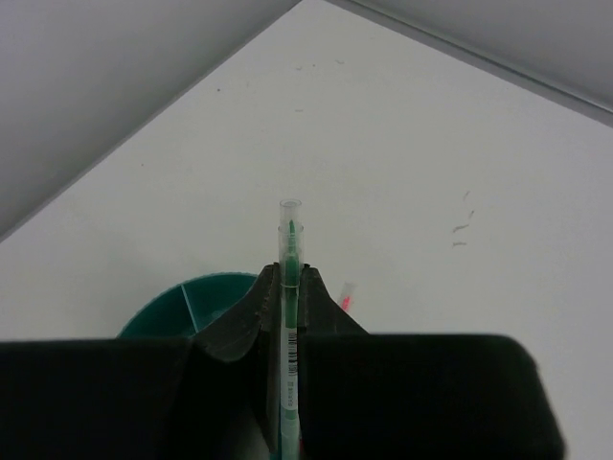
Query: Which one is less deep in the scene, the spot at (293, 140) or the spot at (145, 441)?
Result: The spot at (145, 441).
